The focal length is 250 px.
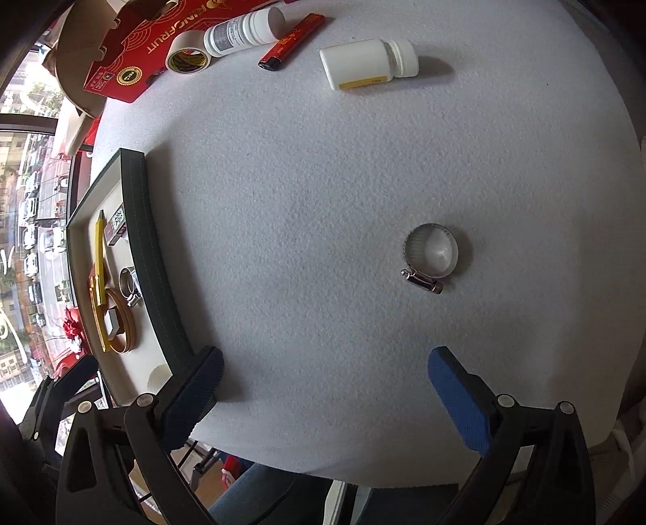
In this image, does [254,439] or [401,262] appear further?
[254,439]

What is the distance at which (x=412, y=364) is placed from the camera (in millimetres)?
169

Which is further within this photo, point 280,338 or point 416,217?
point 280,338

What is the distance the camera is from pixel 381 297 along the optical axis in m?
0.167

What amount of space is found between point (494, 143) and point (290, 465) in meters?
0.354

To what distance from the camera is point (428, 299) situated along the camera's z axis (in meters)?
0.159

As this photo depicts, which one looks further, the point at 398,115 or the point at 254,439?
the point at 254,439

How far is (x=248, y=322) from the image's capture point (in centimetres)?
19.5

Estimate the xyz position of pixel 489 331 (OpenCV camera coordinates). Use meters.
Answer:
(0.121, 0.041, 0.151)

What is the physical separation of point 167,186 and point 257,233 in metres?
0.119

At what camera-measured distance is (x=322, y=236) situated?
0.557 ft

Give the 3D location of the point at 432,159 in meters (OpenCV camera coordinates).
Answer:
(0.072, -0.078, 0.143)

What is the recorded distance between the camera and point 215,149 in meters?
0.179

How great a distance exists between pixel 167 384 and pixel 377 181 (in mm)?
162

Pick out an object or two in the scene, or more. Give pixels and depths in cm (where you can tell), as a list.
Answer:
- shallow beige tray [139,225]: 18.6 cm
- white pill bottle [370,62]
- red lighter [291,40]

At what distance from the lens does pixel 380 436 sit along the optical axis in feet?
0.606

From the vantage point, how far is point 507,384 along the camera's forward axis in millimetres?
152

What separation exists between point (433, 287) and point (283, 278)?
10.5 cm
